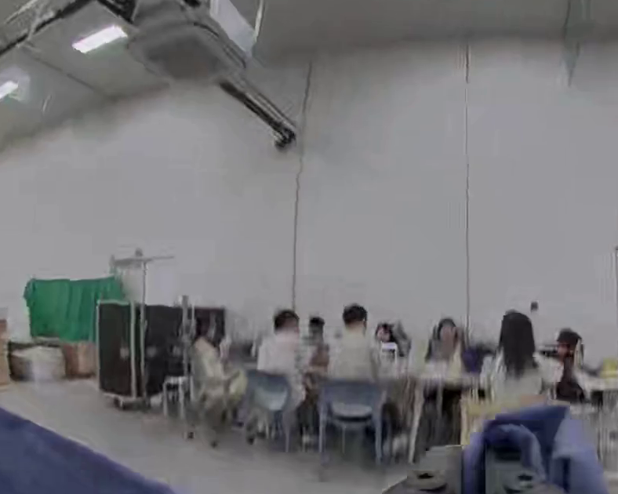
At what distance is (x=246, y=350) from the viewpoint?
4.762 meters

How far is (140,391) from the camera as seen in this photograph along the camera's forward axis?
531.9cm

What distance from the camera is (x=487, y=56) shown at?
6.139 m

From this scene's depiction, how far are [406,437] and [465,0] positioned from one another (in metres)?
5.634

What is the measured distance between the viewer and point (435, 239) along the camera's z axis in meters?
6.042

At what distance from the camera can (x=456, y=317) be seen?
18.901 ft

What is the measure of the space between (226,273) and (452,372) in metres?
4.661

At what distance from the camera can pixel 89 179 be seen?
9229 millimetres

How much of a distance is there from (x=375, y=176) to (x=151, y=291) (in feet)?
14.841

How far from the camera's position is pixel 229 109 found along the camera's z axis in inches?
311.32

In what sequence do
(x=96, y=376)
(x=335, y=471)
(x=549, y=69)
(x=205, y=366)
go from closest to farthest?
(x=335, y=471) < (x=205, y=366) < (x=549, y=69) < (x=96, y=376)

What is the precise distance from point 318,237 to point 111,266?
4.509 metres

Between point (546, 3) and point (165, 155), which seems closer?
point (546, 3)

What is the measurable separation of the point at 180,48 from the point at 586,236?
5.324 metres

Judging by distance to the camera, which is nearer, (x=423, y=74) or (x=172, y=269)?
(x=423, y=74)

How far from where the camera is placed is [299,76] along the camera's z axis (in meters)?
7.422

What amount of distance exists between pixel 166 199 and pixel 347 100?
3.703 meters

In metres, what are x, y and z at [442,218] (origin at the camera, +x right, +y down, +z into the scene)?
(1.848, -0.411, 6.047)

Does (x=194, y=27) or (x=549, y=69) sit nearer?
(x=194, y=27)

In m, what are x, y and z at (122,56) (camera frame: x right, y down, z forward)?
(-3.657, -3.378, 7.607)

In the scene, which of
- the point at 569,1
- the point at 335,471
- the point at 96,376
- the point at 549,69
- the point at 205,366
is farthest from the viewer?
the point at 96,376

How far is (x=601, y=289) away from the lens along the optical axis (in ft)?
16.388

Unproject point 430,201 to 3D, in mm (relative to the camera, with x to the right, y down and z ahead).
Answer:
(1691, -661, 6158)
